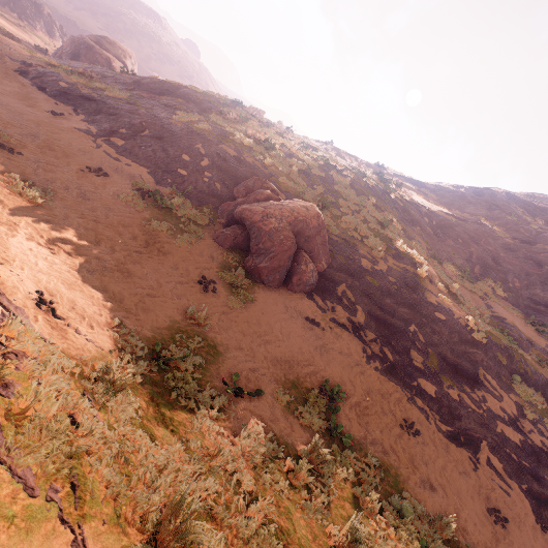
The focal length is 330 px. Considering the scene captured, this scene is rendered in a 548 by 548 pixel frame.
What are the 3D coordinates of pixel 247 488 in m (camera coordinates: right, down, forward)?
(-0.34, 2.87, 4.36)

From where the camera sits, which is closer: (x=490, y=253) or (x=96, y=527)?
(x=96, y=527)

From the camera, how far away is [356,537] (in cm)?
458

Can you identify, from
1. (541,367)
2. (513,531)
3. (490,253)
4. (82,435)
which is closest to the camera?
(82,435)

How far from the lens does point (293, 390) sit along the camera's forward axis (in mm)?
7528

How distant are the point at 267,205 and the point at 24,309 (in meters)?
8.81

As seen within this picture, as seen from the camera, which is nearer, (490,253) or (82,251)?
(82,251)

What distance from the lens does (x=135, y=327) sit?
5999 millimetres

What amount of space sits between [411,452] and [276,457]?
4.47 m

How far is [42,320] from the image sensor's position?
454 centimetres

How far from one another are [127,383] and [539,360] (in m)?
17.9

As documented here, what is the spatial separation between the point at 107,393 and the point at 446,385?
10.5 metres

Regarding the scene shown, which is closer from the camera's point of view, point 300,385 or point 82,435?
point 82,435

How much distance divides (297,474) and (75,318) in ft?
13.9

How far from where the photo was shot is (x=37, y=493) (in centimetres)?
249

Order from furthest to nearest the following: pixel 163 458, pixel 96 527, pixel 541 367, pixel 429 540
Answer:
pixel 541 367
pixel 429 540
pixel 163 458
pixel 96 527

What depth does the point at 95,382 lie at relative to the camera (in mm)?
4221

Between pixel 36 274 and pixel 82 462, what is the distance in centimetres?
374

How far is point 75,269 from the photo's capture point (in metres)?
6.77

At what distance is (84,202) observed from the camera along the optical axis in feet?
32.2

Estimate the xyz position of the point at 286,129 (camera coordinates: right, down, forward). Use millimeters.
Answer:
(1078, -10937, 25565)

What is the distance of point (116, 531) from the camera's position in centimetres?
276

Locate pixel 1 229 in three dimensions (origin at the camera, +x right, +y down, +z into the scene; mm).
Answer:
(-4814, -786, 6281)
